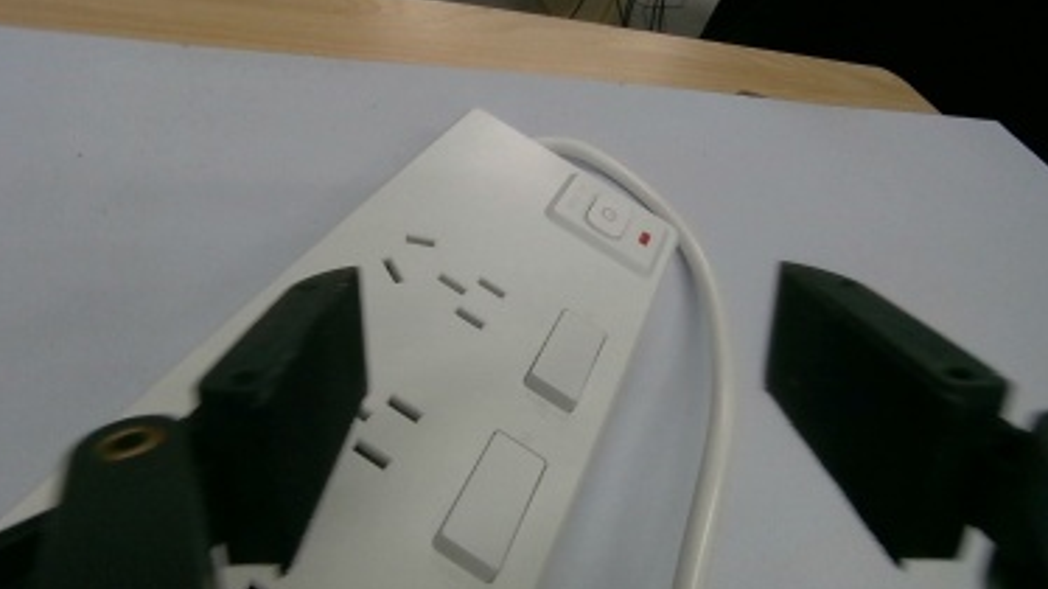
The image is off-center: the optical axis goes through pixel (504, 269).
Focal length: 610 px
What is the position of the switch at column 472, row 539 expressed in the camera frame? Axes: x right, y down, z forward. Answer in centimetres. (-0.6, 5.3, 12.0)
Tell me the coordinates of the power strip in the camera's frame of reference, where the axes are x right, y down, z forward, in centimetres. (0.2, -0.3, 17.3)
